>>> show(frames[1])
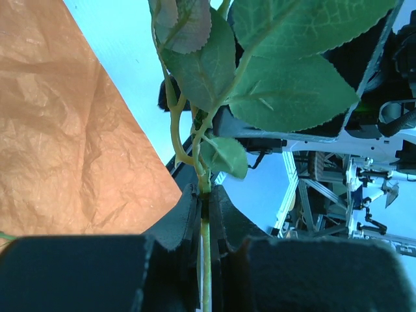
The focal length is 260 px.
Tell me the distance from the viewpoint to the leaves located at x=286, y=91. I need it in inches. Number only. 3.7
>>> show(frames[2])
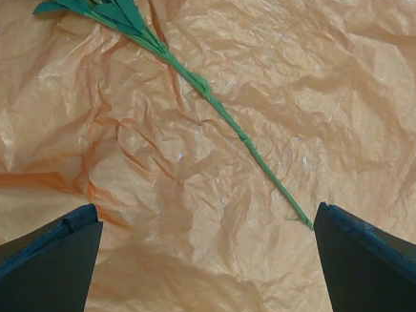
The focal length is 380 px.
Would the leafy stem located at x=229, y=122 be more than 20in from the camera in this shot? no
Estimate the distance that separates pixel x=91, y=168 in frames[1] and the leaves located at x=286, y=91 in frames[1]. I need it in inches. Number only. 12.2
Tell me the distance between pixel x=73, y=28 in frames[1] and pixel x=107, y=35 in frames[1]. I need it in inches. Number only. 1.9
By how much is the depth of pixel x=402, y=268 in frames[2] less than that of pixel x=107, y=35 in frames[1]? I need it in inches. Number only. 10.2
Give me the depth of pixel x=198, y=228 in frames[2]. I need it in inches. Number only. 12.9
